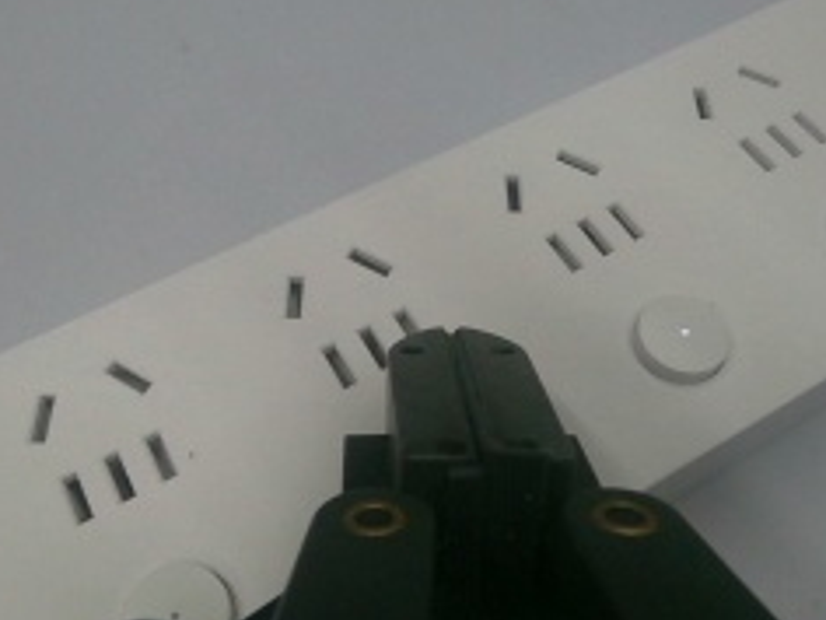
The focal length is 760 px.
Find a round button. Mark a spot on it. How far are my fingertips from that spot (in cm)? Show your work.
Where the fingertips would meet: pixel (426, 394), depth ≈ 11.2 cm
Round button: pixel (684, 338), depth ≈ 11.7 cm
Forward = object depth − fingertip depth = 11.7 − 11.2 = 0.5 cm
Right of the fingertips ≈ 4.0 cm
Down from the fingertips ≈ -0.8 cm
Distance = √(forward² + right² + down²) = √(0.5² + 4.0² + (-0.8)²) = 4.1 cm
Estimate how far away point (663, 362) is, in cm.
11.5
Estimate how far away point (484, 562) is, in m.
0.074
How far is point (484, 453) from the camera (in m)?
0.072
